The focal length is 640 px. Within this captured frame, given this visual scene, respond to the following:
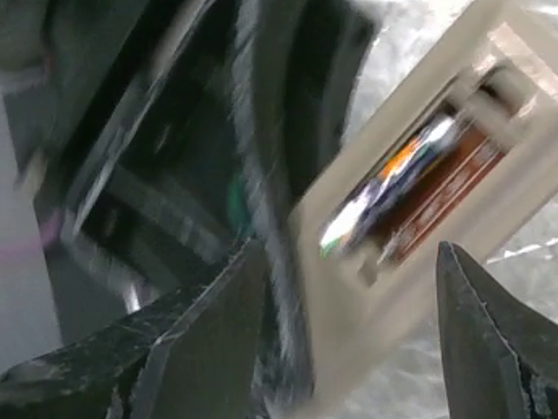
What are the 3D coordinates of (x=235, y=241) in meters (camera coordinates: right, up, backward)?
(-0.011, -0.009, -0.175)

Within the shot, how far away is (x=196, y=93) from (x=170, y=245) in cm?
4.3

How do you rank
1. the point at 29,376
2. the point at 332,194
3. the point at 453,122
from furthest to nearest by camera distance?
the point at 332,194
the point at 453,122
the point at 29,376

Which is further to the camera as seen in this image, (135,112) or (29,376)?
(135,112)

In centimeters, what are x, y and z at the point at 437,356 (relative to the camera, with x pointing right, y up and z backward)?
(9.7, -9.0, -38.5)

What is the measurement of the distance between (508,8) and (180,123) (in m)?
0.09

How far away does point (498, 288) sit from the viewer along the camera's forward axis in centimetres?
10.8

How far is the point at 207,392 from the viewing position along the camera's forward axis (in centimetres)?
10.5

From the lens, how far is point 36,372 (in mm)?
81

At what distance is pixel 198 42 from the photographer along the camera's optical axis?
16.8cm

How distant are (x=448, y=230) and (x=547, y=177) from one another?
0.03 metres

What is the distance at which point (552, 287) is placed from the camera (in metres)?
0.37

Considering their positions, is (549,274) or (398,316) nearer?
(398,316)

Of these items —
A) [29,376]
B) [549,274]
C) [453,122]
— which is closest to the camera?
[29,376]

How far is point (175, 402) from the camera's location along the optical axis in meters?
0.09

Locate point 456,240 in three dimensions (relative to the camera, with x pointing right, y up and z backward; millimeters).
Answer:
(45, -8, -158)

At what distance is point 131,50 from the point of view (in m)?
0.18

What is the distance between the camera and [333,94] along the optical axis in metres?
0.20

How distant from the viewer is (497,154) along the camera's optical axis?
0.498ft

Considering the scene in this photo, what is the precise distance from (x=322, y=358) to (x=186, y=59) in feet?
0.28

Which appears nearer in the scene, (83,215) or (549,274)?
(83,215)

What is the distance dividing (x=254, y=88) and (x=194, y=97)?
2.1 cm

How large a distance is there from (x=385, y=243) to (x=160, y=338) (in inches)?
3.37
